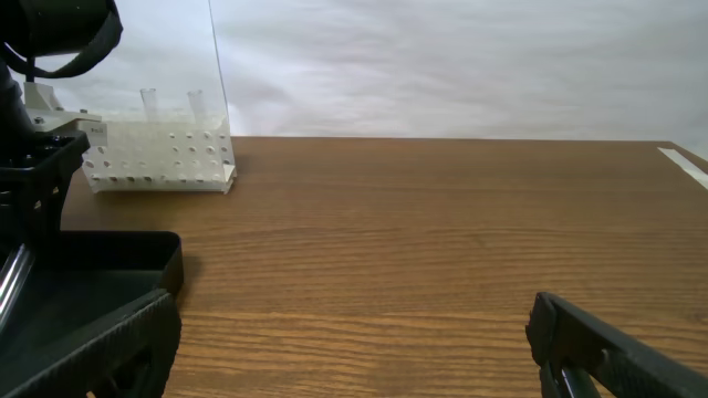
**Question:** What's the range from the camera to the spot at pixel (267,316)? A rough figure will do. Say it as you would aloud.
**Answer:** three hundred four millimetres

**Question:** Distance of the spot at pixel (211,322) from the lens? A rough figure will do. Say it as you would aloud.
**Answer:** two hundred ninety-seven millimetres

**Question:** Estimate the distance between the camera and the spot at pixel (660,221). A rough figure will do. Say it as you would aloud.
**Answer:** four hundred thirty millimetres

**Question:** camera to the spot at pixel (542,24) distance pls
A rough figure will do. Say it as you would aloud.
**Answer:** five hundred twenty-eight millimetres

